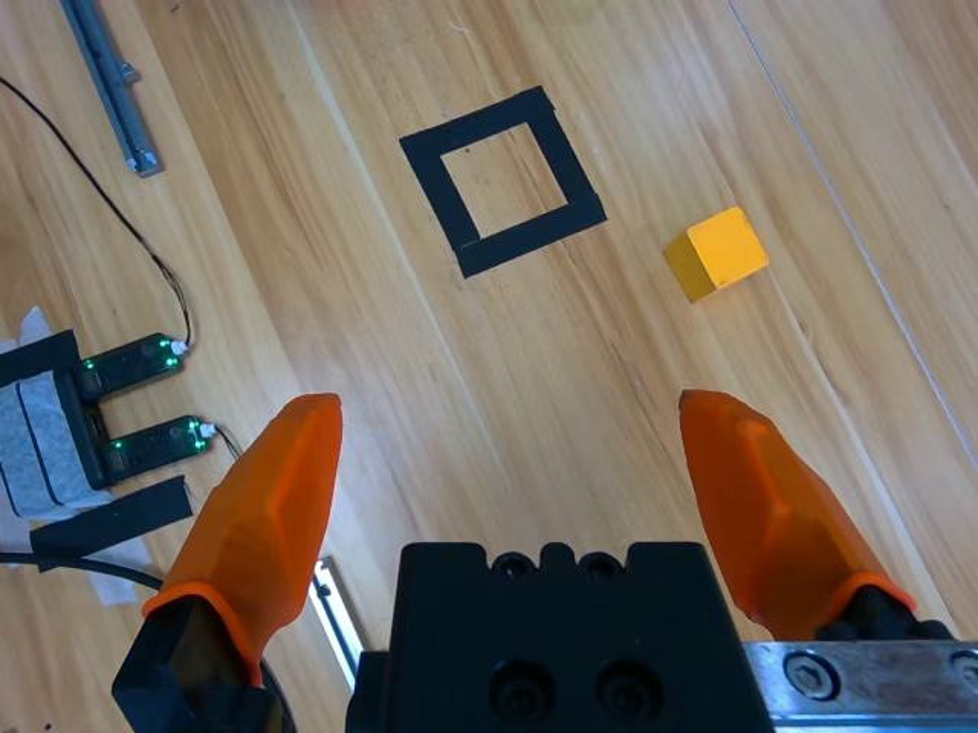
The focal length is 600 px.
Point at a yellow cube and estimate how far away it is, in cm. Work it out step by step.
Position in the image: (718, 251)
Edges: (676, 273), (755, 233)
Size in the image = √((755 − 676)² + (273 − 233)²) = 89 px
Physical size ≈ 5.1 cm
Distance from the camera = focal length × physical size ÷ size in the image = 600 × 5.1 ÷ 89 = 34.4 cm
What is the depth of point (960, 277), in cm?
40.7
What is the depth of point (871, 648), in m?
0.076
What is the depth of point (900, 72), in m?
0.423
